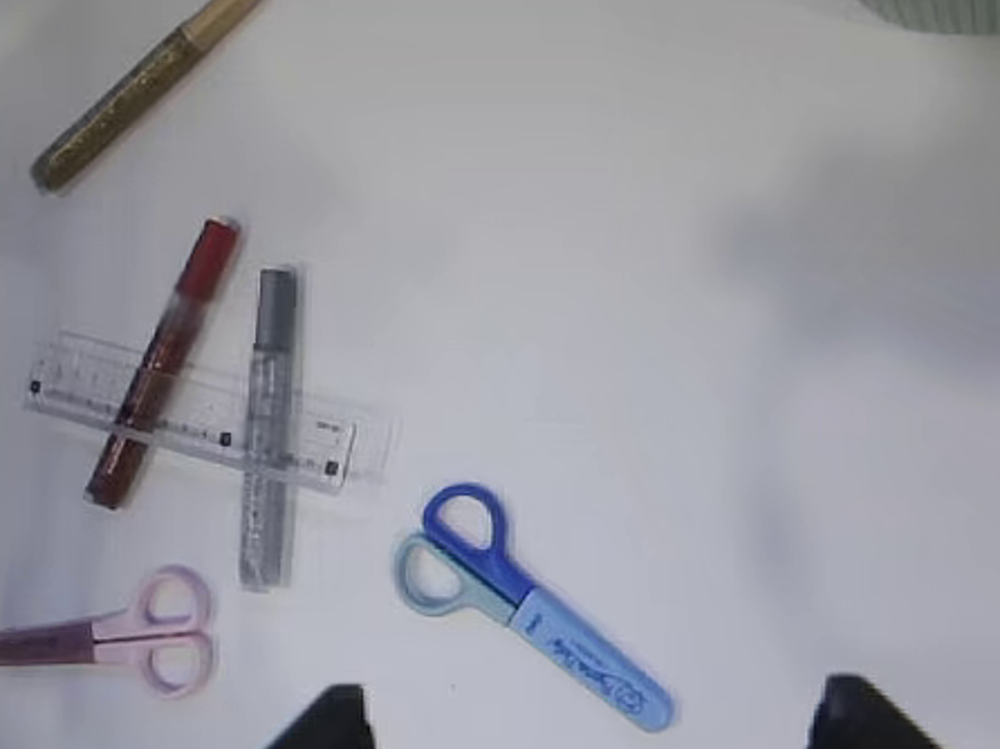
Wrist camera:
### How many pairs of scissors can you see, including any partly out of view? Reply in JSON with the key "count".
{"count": 2}

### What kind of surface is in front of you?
It is a plain, smooth white surface.

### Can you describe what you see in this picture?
Two pairs of scissors, a clear ruler and some glittery pens or markers are spread out on a white surface, with dark gripper tips at the bottom edge and part of a greenish ribbed object in the top right corner.

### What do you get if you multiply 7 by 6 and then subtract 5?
You get 37.

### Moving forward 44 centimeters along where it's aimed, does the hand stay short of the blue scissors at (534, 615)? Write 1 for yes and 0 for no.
0

